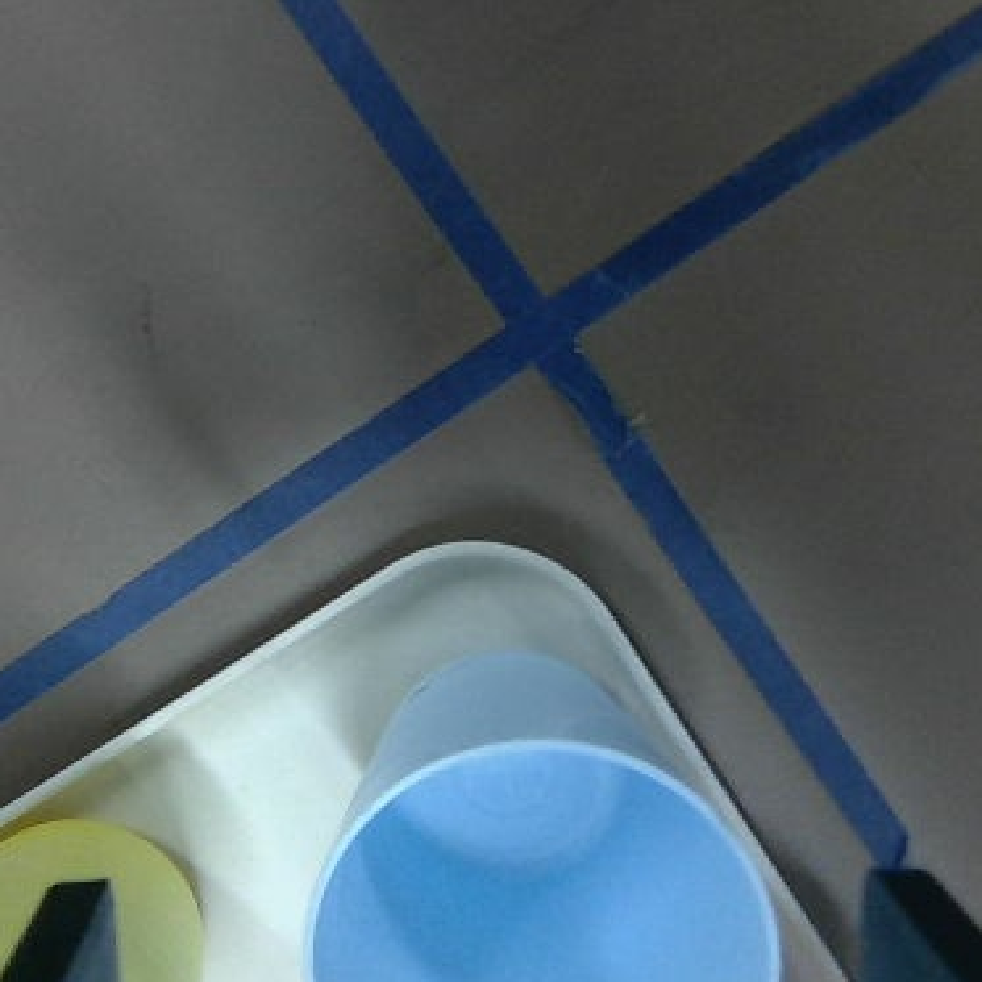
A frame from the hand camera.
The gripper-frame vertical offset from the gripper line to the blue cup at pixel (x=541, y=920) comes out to 50 mm down.
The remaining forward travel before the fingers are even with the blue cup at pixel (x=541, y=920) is 94 mm.
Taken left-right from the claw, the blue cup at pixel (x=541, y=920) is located 20 mm right.
